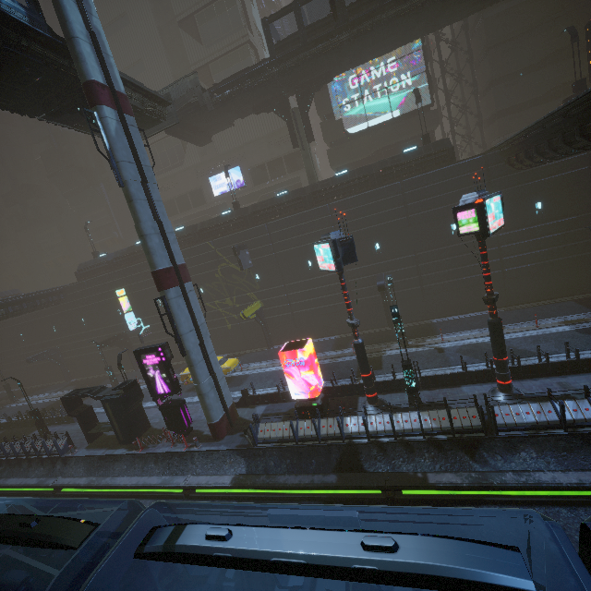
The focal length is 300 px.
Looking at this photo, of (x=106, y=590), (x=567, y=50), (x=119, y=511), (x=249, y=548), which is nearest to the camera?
(x=249, y=548)

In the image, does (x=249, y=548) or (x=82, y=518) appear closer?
(x=249, y=548)

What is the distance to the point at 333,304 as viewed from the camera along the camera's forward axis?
27.7m

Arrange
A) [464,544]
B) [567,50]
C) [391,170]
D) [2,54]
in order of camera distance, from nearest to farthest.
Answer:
1. [464,544]
2. [2,54]
3. [391,170]
4. [567,50]

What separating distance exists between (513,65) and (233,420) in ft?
130

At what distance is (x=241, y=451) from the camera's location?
622 inches

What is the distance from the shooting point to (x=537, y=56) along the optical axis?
27.5 metres

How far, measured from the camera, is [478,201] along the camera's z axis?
11336 millimetres

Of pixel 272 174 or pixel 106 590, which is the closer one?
pixel 106 590

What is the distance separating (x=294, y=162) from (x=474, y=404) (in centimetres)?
3591

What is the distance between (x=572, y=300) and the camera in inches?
859

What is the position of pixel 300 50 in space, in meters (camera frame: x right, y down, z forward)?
(0.41, -19.56, 23.58)

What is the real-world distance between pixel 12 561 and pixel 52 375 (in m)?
42.0

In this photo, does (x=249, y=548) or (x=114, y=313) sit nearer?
(x=249, y=548)

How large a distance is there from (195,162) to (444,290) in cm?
3837

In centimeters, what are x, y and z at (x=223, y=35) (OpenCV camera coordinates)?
(-941, -3417, 3884)

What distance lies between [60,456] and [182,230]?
69.9 feet

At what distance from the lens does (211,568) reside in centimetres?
628

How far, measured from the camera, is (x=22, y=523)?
6.76m

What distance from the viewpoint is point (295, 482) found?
13031 millimetres

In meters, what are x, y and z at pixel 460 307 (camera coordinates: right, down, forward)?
(13.92, 0.97, 24.95)

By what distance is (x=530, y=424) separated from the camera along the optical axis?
11.9 m

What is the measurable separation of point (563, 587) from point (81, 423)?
25405 mm
